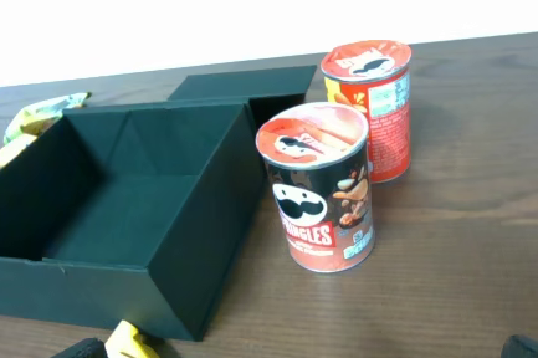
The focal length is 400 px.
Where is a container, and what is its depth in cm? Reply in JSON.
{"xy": [311, 138], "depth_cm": 25.0}
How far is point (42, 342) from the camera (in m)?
0.293
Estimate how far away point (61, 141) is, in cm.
38.3
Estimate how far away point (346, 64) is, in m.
0.317
